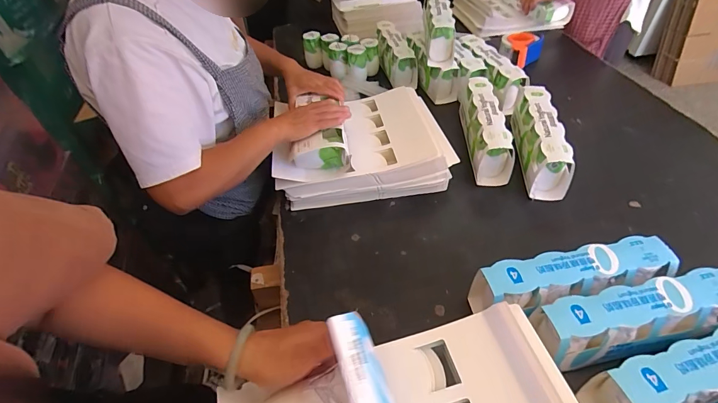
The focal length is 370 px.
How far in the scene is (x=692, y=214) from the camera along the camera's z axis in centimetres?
67.6

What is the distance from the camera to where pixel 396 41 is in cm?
102.4

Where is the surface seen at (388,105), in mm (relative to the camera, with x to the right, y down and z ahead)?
(68, -219, 841)

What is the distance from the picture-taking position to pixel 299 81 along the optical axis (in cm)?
78.3

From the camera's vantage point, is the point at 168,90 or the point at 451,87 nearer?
the point at 168,90

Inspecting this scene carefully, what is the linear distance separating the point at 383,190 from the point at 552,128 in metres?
0.349

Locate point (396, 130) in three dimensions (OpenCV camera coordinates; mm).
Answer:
(78, -149, 771)

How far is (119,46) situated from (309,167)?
1.096 feet

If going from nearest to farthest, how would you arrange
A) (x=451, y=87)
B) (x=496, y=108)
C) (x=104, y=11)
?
(x=104, y=11), (x=496, y=108), (x=451, y=87)

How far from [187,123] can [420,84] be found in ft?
2.199

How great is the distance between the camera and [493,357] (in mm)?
394

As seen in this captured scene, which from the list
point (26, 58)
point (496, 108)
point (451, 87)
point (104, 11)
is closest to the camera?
point (104, 11)

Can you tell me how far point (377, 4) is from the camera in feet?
3.922

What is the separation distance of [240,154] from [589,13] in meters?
1.218

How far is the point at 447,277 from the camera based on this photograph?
0.599 m

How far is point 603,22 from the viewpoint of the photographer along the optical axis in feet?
3.895

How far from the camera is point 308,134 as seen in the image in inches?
26.21

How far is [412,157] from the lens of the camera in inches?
27.46

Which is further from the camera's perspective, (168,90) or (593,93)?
(593,93)

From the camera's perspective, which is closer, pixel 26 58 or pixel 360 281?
pixel 360 281

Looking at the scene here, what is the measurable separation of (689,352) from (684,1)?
2560mm

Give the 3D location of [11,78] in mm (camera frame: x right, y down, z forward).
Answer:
(-1004, -354, 1066)

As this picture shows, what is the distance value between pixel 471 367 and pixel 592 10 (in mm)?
1259
